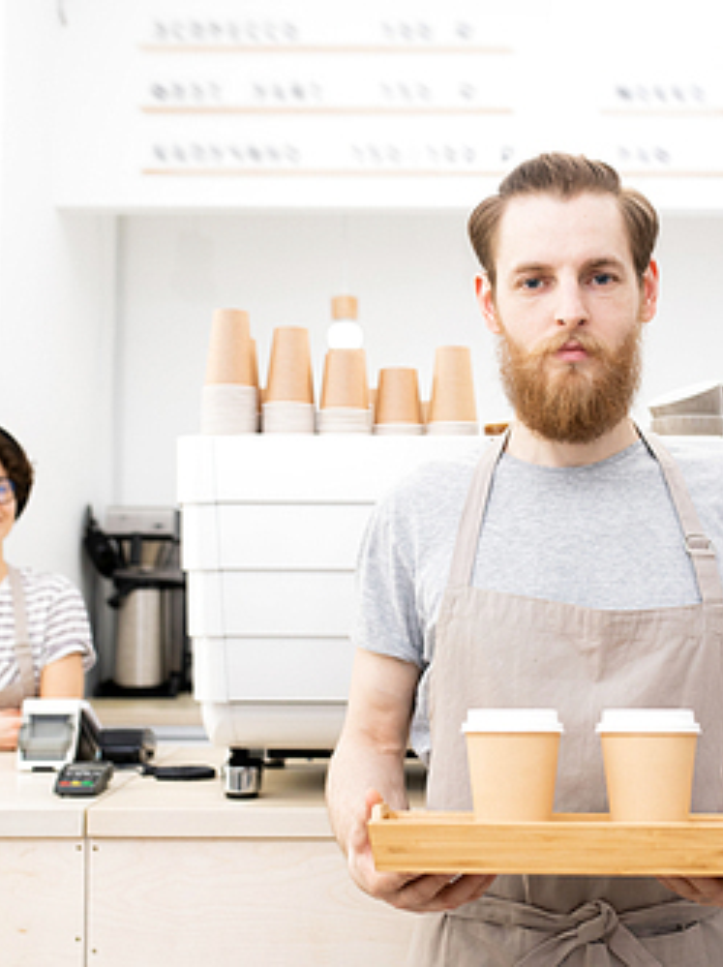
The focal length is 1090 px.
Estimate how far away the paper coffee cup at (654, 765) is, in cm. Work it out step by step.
Endpoints: (648, 708), (648, 821)
Real size ≈ 10.0 cm
Size in pixels = 821 − 708 = 113 px
Distance = focal length × real size / size in pixels = 1090 × 10.0 / 113 = 96.5 cm
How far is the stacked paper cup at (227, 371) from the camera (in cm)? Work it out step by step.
Endpoints: (230, 308), (230, 434)
Real size ≈ 18.8 cm
Size in pixels = 434 − 308 = 126 px
Distance = focal length × real size / size in pixels = 1090 × 18.8 / 126 = 162.6 cm
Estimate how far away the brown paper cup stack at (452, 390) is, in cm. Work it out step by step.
Endpoints: (453, 345), (453, 436)
Real size ≈ 13.9 cm
Size in pixels = 436 − 345 = 91 px
Distance = focal length × real size / size in pixels = 1090 × 13.9 / 91 = 166.5 cm
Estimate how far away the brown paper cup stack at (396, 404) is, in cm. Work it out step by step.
Endpoints: (398, 367), (398, 435)
Real size ≈ 10.3 cm
Size in pixels = 435 − 367 = 68 px
Distance = focal length × real size / size in pixels = 1090 × 10.3 / 68 = 165.1 cm
